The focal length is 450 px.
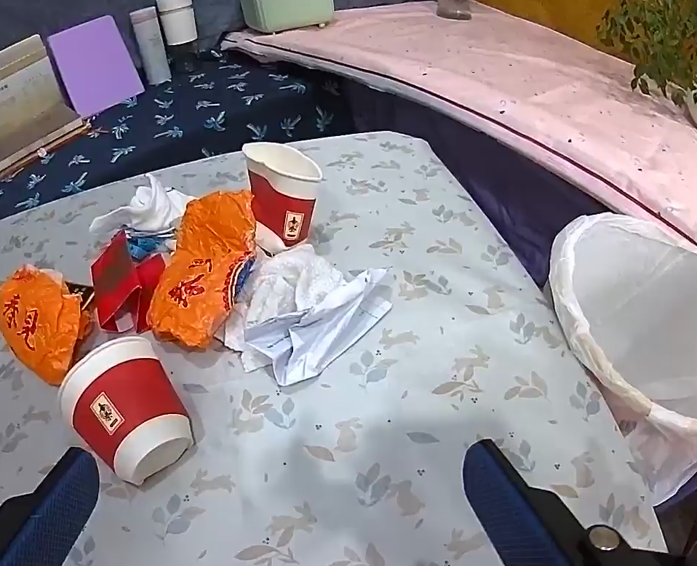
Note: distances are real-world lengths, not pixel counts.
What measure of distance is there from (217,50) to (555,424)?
3.534ft

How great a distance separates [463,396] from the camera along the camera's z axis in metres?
0.292

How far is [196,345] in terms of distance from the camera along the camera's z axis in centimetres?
29.2

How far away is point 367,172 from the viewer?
49.4 cm

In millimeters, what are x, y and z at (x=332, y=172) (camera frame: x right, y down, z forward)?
(-15, -124, 494)

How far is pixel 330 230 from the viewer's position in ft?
1.377

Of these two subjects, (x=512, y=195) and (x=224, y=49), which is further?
(x=224, y=49)

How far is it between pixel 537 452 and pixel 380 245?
22.3 centimetres

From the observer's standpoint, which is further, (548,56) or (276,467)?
(548,56)

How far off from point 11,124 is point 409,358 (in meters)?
0.928

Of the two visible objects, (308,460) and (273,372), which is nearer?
(308,460)

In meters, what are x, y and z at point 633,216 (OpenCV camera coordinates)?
(0.329, -0.080, 0.435)

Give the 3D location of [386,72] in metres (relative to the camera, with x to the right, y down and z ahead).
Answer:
(0.070, -0.332, 0.653)

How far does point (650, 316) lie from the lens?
45.1cm

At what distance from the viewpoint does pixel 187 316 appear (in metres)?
0.298

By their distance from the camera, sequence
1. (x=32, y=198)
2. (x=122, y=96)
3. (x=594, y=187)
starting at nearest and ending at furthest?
(x=594, y=187)
(x=32, y=198)
(x=122, y=96)

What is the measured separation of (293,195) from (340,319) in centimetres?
10.8

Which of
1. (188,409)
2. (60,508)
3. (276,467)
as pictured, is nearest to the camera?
(60,508)

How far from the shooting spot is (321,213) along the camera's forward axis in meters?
0.438

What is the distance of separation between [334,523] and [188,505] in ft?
0.297

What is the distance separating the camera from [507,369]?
304 millimetres

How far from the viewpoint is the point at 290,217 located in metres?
0.358

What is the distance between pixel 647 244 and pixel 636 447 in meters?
0.238
